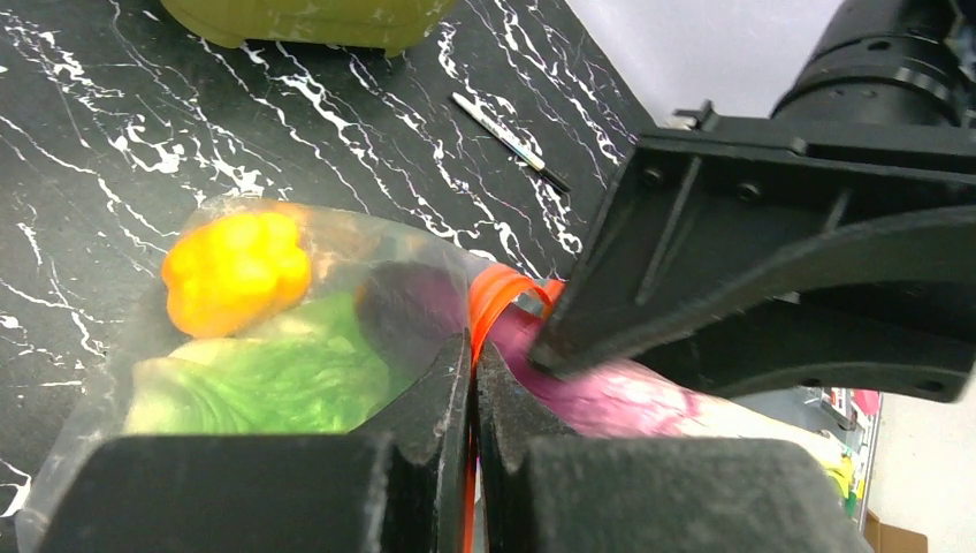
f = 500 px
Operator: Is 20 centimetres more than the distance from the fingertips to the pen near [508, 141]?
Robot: no
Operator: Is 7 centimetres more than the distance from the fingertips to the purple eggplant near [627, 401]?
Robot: yes
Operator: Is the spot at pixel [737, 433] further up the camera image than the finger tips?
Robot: no
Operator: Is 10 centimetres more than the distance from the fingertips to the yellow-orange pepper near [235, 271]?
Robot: no
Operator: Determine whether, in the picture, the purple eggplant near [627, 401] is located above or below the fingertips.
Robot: below
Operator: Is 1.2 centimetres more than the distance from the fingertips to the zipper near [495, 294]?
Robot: no
